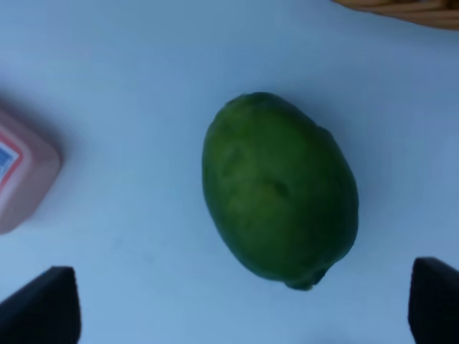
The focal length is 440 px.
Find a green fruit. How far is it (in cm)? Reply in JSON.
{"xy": [281, 196], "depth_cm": 16.7}
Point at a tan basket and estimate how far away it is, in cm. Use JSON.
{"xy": [435, 13], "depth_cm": 16.9}
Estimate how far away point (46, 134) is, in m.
0.246
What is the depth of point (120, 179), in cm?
24.4
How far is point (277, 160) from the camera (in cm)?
16.9
